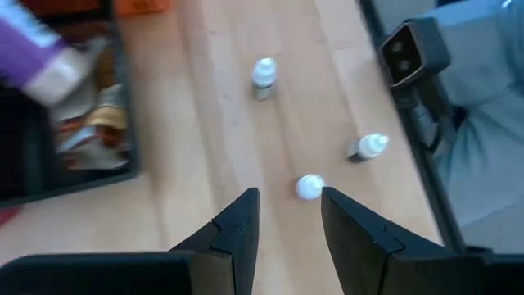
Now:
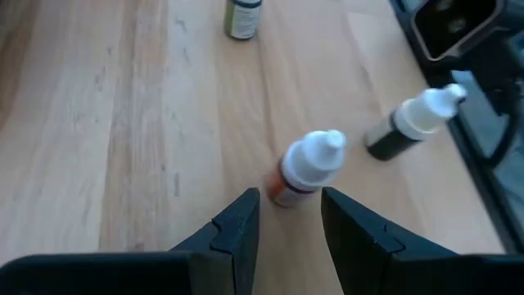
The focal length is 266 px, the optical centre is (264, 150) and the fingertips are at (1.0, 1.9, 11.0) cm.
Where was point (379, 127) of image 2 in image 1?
[353, 145]
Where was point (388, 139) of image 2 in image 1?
[355, 157]
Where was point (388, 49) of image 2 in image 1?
[364, 73]
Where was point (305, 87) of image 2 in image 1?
[306, 122]
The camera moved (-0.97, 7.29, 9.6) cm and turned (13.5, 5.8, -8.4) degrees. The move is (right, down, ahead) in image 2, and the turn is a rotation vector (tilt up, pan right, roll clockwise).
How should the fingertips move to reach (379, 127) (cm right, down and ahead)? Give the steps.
Match in image 1: (353, 145)
Lens distortion: small
With the camera's turn undone = (353, 145) rotated by (-13.5, -5.8, 8.4) degrees = (321, 219)
Parallax in y = 219 − 127 = 92 px
Pixels from centre = 219 − 150 = 69 px
Depth = (focal length × move down − pixels from centre × move ahead) / parallax = (266 × 7.29 − 69 × 9.6) / 92 = (1939.14 − 662.4) / 92 = 1276.74 / 92 = 13.9 cm
Right of the camera = (x − centre x) × depth / focal length = (379 − 264) × 13.9 / 266 = 6.0 cm
Down from the camera = (y − centre y) × depth / focal length = (127 − 150) × 13.9 / 266 = -1.2 cm
From the fingertips = (right, down, depth) − fingertips = (6.0, -1.2, 13.9) − (1.0, 1.9, 11.0) = (5.0, -3.1, 2.9) cm
Between the fingers? no
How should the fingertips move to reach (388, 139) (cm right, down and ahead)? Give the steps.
Match in image 1: (355, 157)
Lens distortion: small
With the camera's turn undone = (355, 157) rotated by (-13.5, -5.8, 8.4) degrees = (322, 232)
Parallax in y = 232 − 139 = 93 px
Pixels from centre = 232 − 150 = 82 px
Depth = (focal length × move down − pixels from centre × move ahead) / parallax = (266 × 7.29 − 82 × 9.6) / 93 = (1939.14 − 787.2) / 93 = 1151.94 / 93 = 12.4 cm
Right of the camera = (x − centre x) × depth / focal length = (388 − 264) × 12.4 / 266 = 5.8 cm
Down from the camera = (y − centre y) × depth / focal length = (139 − 150) × 12.4 / 266 = -0.5 cm
From the fingertips = (right, down, depth) − fingertips = (5.8, -0.5, 12.4) − (1.0, 1.9, 11.0) = (4.8, -2.4, 1.4) cm
Between the fingers? no
